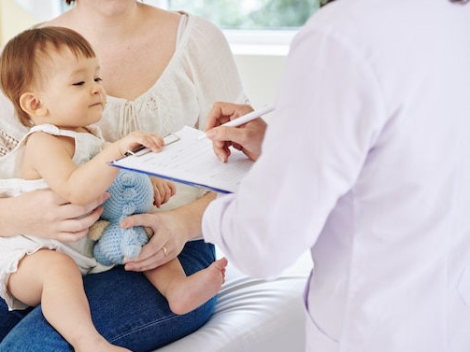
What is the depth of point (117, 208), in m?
1.48
